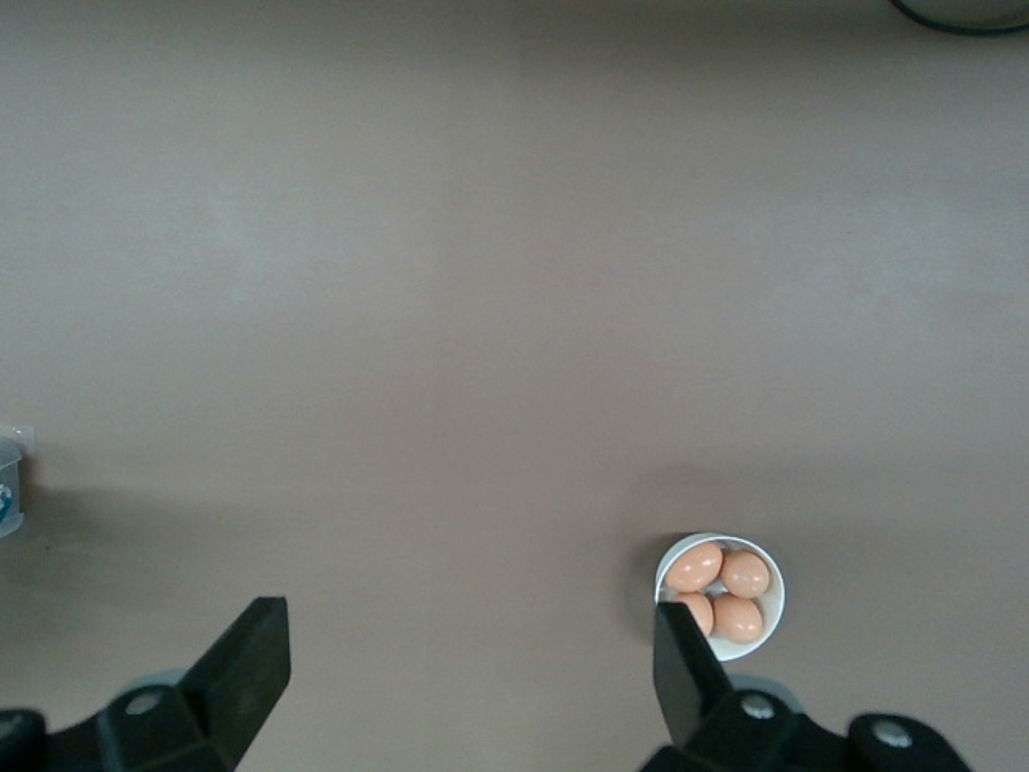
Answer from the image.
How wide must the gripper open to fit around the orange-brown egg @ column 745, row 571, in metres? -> 0.043
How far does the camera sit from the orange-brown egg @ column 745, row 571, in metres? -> 0.571
